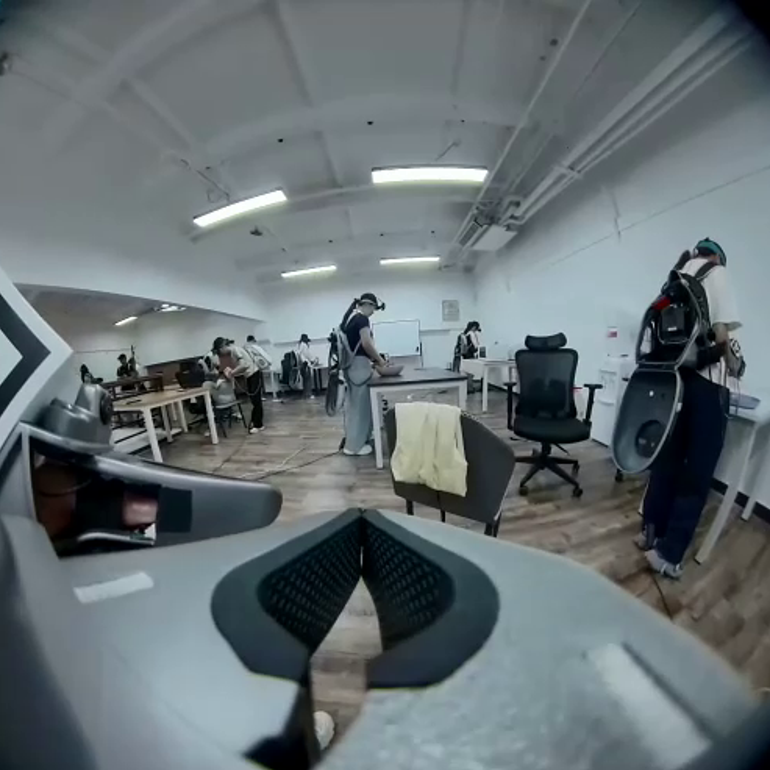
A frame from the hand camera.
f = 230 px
[INFO] width of the garment near 427,456: 183 millimeters.
[INFO] measured depth of the garment near 427,456: 602 millimeters.
